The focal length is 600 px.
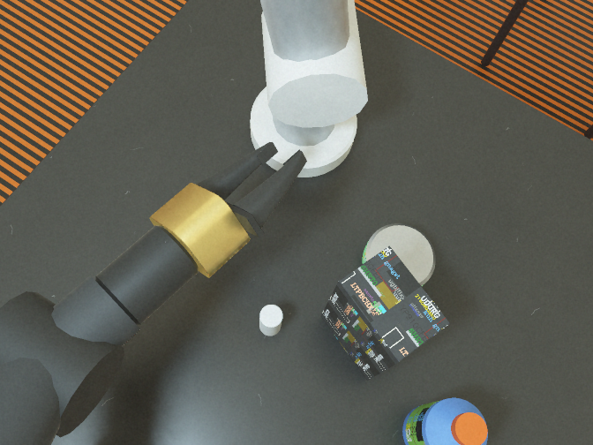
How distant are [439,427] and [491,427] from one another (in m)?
0.15

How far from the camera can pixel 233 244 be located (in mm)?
518

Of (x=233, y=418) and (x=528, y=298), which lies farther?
(x=528, y=298)

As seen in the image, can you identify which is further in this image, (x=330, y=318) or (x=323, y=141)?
(x=323, y=141)

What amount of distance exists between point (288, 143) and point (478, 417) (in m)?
0.39

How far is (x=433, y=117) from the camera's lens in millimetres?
828

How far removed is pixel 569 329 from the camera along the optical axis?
2.410 feet

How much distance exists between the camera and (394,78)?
84.6 centimetres

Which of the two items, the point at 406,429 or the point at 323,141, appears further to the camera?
the point at 323,141

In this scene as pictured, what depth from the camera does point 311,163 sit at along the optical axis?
0.75 metres

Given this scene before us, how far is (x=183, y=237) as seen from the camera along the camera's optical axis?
492mm

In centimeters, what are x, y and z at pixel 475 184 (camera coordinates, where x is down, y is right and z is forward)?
(-5.0, 23.7, 79.6)

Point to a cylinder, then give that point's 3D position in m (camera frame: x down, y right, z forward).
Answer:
(270,320), at (0.107, -0.029, 0.658)

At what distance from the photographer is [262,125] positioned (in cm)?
76.6

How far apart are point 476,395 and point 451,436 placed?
0.493 ft

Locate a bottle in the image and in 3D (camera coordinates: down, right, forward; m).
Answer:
(445,424), at (0.192, 0.142, 0.572)

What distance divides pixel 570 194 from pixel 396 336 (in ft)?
1.30

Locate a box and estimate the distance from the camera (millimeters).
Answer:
(381, 313), 557 millimeters

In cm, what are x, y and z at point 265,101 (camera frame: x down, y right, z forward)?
(-15.7, -4.1, 77.9)

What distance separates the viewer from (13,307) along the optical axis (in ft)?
1.53
